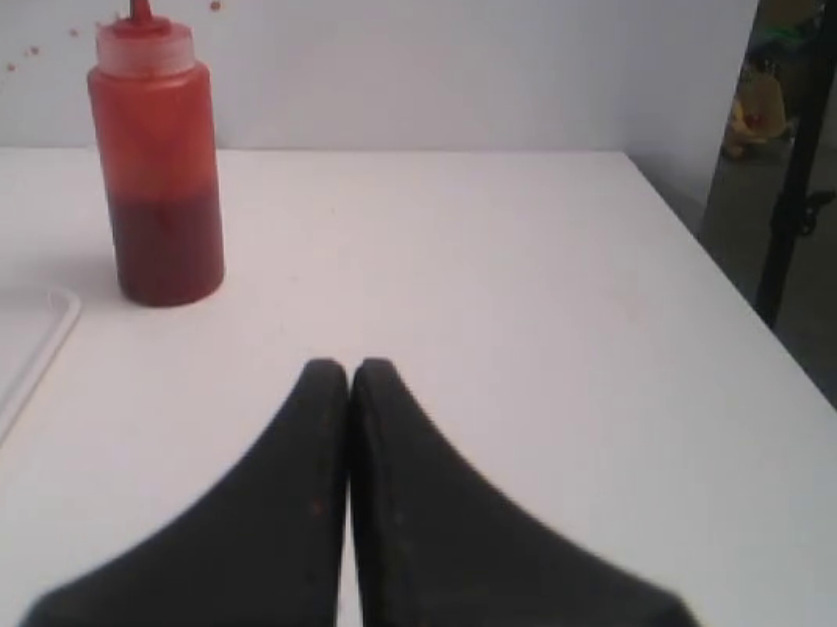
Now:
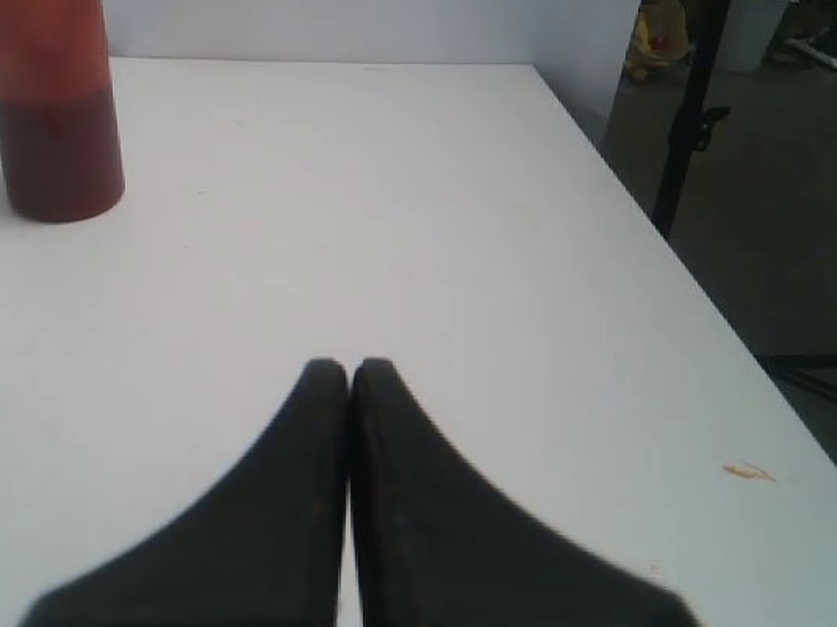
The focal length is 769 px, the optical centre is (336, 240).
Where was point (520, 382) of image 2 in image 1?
[620, 483]
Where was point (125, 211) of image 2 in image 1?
[225, 296]
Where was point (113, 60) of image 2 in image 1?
[220, 154]
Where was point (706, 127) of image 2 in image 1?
[811, 212]
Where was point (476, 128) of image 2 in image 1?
[566, 217]
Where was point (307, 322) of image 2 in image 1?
hidden
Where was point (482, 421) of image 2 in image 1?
[581, 523]
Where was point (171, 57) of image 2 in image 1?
[268, 149]
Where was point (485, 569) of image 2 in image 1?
on the gripper
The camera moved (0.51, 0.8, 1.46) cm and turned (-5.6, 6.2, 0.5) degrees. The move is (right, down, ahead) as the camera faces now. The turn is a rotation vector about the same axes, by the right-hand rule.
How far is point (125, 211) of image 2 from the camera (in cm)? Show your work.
In image 1: (225, 296)
Lens distortion: small
Corrected for the turn = (225, 296) rotated by (5.6, -6.2, -0.5) degrees = (139, 222)
Shift in x = 139 - 125 = 14 px
Pixels from centre = 139 - 336 = -197 px
Depth = (focal length * move right - pixels from centre * move ahead) / shift = (769 * 0.51 - (-197) * 1.46) / 14 = (392.19 - (-287.62)) / 14 = 679.81 / 14 = 48.6 cm
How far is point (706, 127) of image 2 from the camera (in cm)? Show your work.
In image 1: (811, 212)
Lens distortion: small
Corrected for the turn = (811, 212) rotated by (5.6, -6.2, -0.5) degrees = (706, 136)
Shift in y = 136 - 127 = 9 px, too small to triangulate
Depth ≈ 82.1 cm
